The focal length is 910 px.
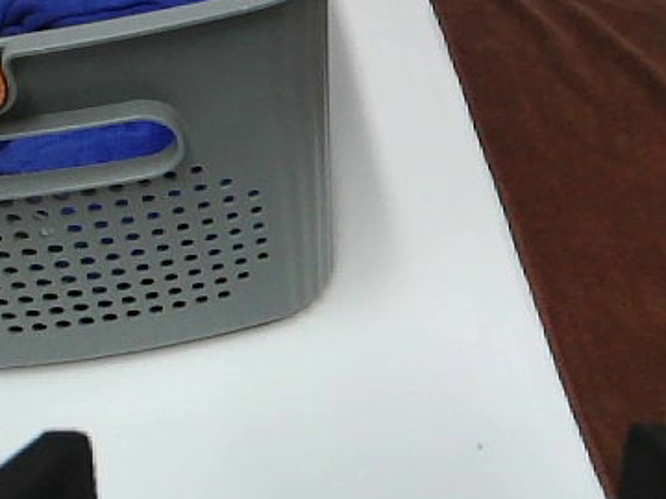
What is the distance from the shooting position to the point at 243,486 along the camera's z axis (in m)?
0.398

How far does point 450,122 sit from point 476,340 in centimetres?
16.3

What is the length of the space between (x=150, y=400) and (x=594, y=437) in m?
0.204

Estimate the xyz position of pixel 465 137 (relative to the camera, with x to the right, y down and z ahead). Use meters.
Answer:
(0.079, -0.067, 0.544)

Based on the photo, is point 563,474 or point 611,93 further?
point 611,93

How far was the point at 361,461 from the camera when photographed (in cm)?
40.4

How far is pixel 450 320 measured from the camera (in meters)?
0.453

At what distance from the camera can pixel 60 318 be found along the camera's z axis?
410 millimetres

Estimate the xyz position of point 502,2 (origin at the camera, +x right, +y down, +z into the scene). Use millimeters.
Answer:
(117, -171, 633)

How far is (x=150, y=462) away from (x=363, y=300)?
13.1 centimetres

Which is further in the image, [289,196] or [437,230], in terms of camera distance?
[437,230]

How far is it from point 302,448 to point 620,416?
0.145m

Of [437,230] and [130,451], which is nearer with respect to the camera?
[130,451]

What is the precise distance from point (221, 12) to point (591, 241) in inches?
10.41

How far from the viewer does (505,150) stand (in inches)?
20.99

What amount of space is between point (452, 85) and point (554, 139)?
0.077 m

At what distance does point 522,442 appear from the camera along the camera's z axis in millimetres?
406

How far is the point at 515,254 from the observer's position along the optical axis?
1.579ft

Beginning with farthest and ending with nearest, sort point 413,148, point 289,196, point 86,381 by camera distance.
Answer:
point 413,148
point 86,381
point 289,196

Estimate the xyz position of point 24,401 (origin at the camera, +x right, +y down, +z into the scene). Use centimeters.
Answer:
(-14.4, 7.2, 43.3)

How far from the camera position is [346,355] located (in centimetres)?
44.3

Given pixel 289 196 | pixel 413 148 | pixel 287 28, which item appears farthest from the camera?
pixel 413 148

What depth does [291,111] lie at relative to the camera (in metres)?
0.348
